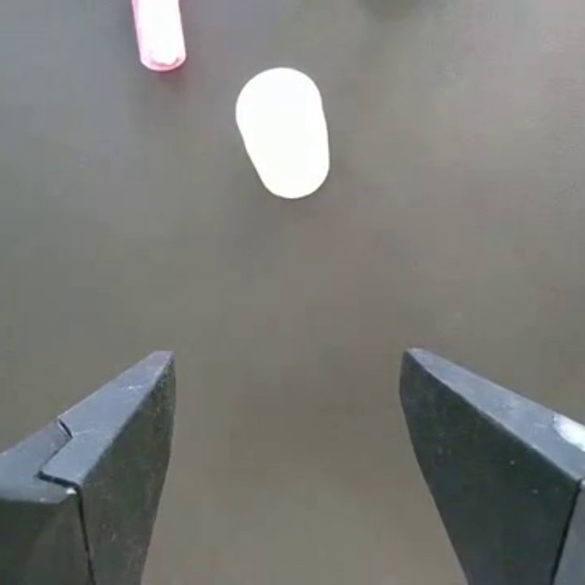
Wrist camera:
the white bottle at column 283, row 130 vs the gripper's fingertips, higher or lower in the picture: higher
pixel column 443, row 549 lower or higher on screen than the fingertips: lower
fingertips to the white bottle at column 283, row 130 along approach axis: 10.6 centimetres
